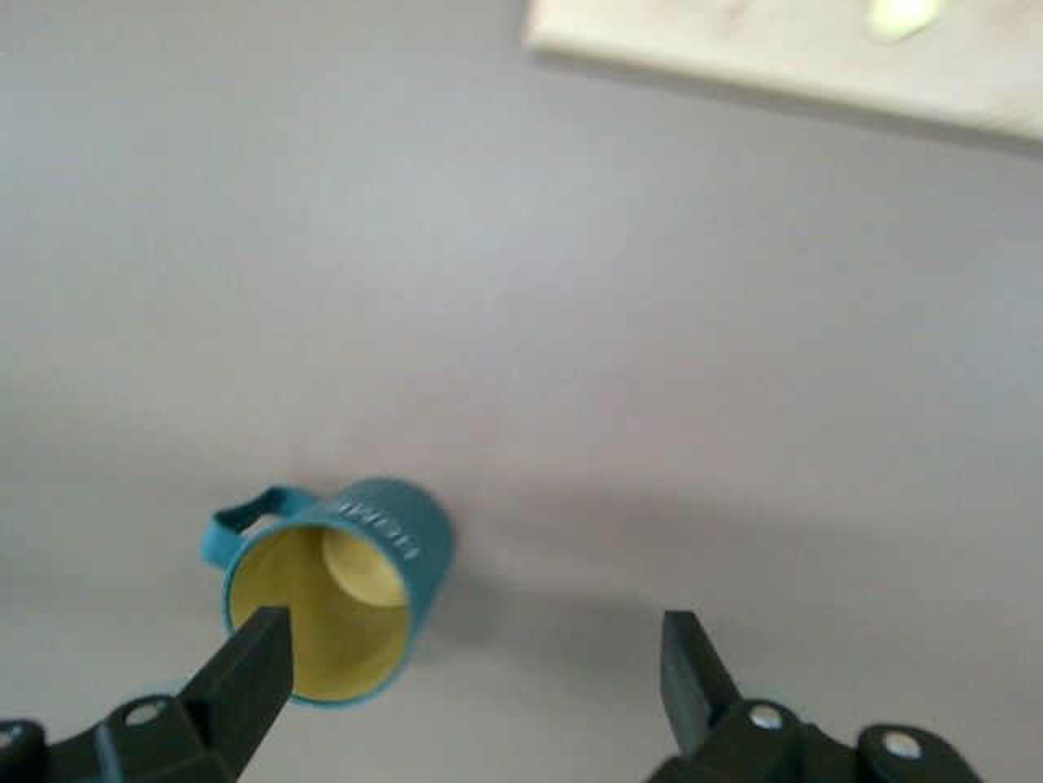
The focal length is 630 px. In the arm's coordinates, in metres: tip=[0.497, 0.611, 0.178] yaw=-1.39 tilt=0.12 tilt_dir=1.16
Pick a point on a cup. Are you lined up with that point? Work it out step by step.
Cup: pixel (356, 561)
Where the gripper would land: (537, 486)
Error right in the picture ≈ -0.096 m
Error up in the picture ≈ -0.037 m
Picture right, in the arm's axes = (cos(yaw), sin(yaw)) = (cos(-1.39), sin(-1.39)) = (0.180, -0.984)
Picture up, in the arm's axes = (-sin(yaw), cos(yaw)) = (0.984, 0.180)
Move = error right × picture right + error up × picture up = -0.096 × (0.180, -0.984) + (-0.037) × (0.984, 0.180) = (-0.054, 0.088) m
Goal = tip + move = (0.497, 0.611) + (-0.054, 0.088) = (0.443, 0.699) m
Distance to move = √((-0.054)² + 0.088²) = 0.103 m
Lined up (within 0.02 m)? 0.103 ≥ 0.02, so no
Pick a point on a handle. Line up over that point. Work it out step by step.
Handle: pixel (281, 501)
Where the gripper would land: (537, 486)
Error right in the picture ≈ -0.143 m
Error up in the picture ≈ -0.007 m
Picture right, in the arm's axes = (cos(yaw), sin(yaw)) = (cos(-1.39), sin(-1.39)) = (0.180, -0.984)
Picture up, in the arm's axes = (-sin(yaw), cos(yaw)) = (0.984, 0.180)
Move = error right × picture right + error up × picture up = -0.143 × (0.180, -0.984) + (-0.007) × (0.984, 0.180) = (-0.033, 0.139) m
Goal = tip + move = (0.497, 0.611) + (-0.033, 0.139) = (0.464, 0.750) m
Distance to move = √((-0.033)² + 0.139²) = 0.143 m
Lined up before the move (within 0.02 m)? 0.143 ≥ 0.02, so no
